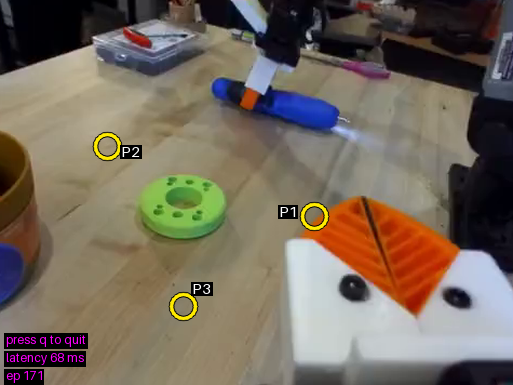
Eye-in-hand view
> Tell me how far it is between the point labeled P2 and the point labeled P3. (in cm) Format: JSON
{"result_cm": 27.1}
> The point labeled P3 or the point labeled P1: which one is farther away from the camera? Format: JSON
{"result": "point labeled P1"}
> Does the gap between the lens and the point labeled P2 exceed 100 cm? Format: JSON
{"result": false}
